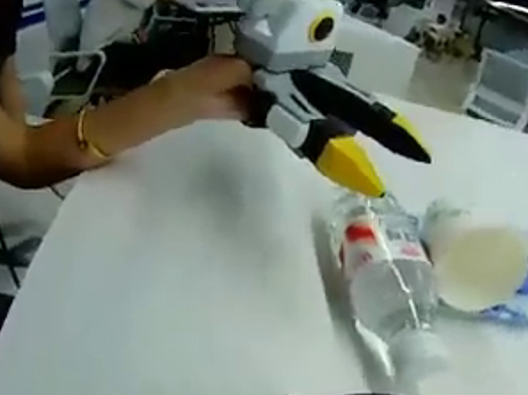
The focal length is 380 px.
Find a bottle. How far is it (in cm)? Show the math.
Position in the image: (388, 269)
Edges: (350, 294), (433, 272)
Apparent span = √((433 - 350)² + (294 - 272)²) = 86 px
Real span ≈ 5.8 cm
Distance = focal length × real span / apparent span = 380 × 5.8 / 86 = 25.6 cm
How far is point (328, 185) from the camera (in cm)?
42.1
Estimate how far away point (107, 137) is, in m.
0.326
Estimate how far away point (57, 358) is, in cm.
19.1
